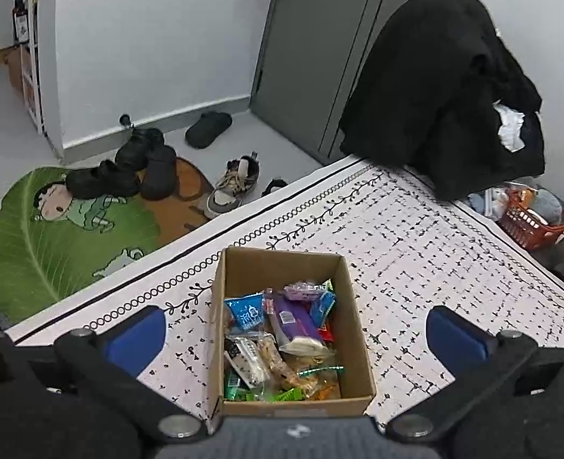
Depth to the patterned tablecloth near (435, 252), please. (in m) 0.641 m.
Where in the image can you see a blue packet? (246, 311)
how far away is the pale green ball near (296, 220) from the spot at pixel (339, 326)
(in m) I don't see the pale green ball anywhere in the frame.
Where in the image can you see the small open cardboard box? (355, 322)
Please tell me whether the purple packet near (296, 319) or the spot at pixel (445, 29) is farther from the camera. The spot at pixel (445, 29).
